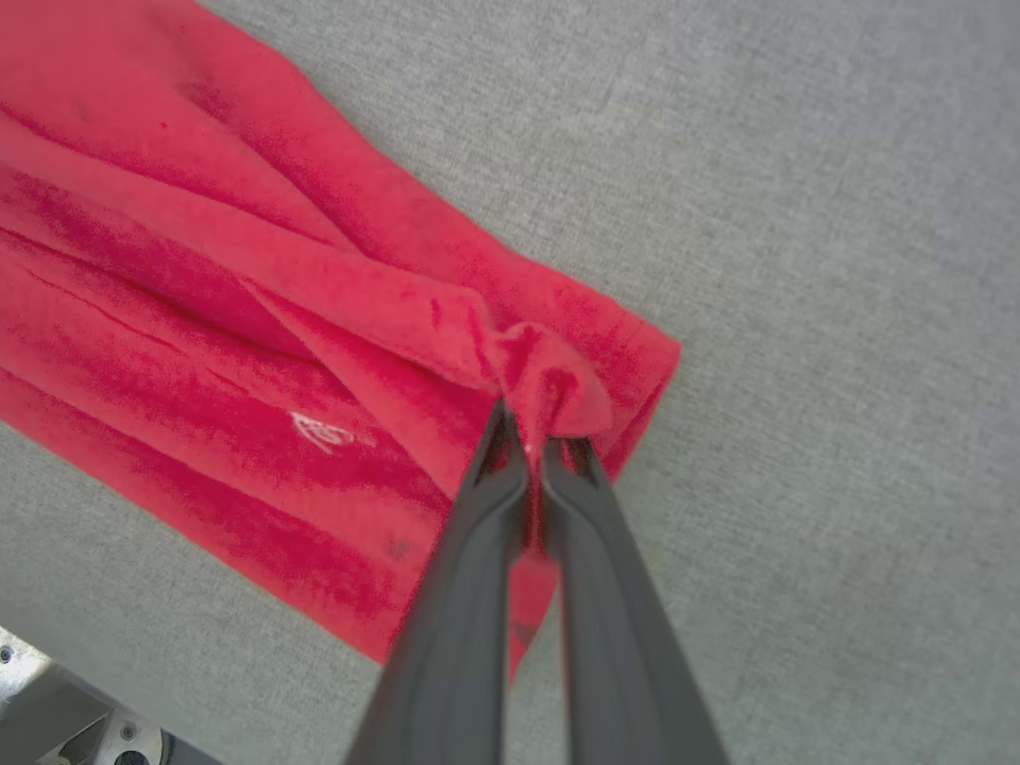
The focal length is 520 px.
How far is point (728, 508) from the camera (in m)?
0.16
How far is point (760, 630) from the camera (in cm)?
15.6
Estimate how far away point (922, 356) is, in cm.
15.6
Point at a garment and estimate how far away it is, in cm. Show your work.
Location: (168, 309)
Endpoints: (84, 471), (322, 98)
Size in pixels = sqrt((322 - 84)**2 + (471 - 98)**2) = 442 px
Real size ~ 14.4 cm
Depth = focal length * real size / size in pixels = 520 * 14.4 / 442 = 16.9 cm
